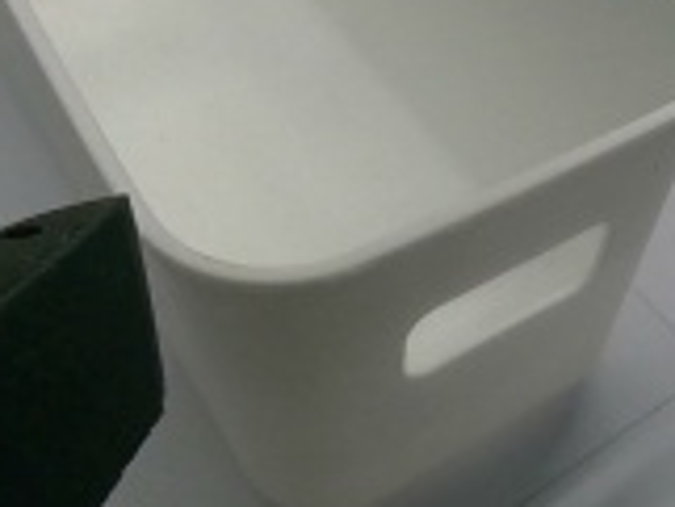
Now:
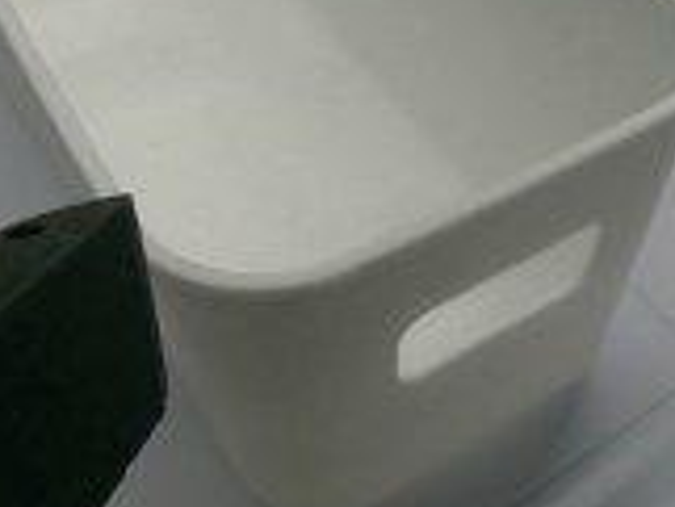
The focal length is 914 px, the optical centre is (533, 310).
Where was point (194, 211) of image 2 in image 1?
[201, 207]
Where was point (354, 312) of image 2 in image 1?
[361, 307]
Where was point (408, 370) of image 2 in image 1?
[415, 367]
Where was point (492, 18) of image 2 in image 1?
[500, 19]
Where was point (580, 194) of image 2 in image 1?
[587, 194]
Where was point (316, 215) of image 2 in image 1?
[322, 213]
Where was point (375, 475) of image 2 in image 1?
[378, 472]
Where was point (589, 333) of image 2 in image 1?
[592, 333]
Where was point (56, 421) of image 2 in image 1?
on the gripper
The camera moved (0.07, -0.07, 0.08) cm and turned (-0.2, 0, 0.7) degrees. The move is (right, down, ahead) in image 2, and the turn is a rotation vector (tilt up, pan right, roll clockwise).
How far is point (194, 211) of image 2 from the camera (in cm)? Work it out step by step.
Match in image 1: (201, 207)
Lens distortion: small
With the camera's turn undone = (201, 207) rotated by (0.2, 0, -0.7) degrees = (200, 208)
Parallax in x = 200 - 194 = 6 px, too small to triangulate
Estimated depth ≈ 23.6 cm
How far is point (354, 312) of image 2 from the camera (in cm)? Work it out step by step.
Match in image 1: (361, 307)
Lens distortion: small
With the camera's turn undone = (361, 307) rotated by (0.2, 0, -0.7) degrees = (361, 306)
Parallax in x = 361 - 354 = 7 px, too small to triangulate
Estimated depth ≈ 12.3 cm
